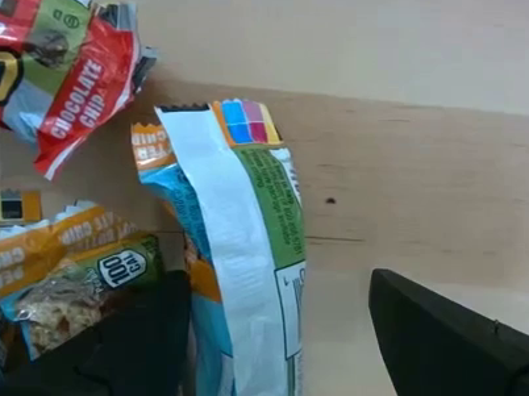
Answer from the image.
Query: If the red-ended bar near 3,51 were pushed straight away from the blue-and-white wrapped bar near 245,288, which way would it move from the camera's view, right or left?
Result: left
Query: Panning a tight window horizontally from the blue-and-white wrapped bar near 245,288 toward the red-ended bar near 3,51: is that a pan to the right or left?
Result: left
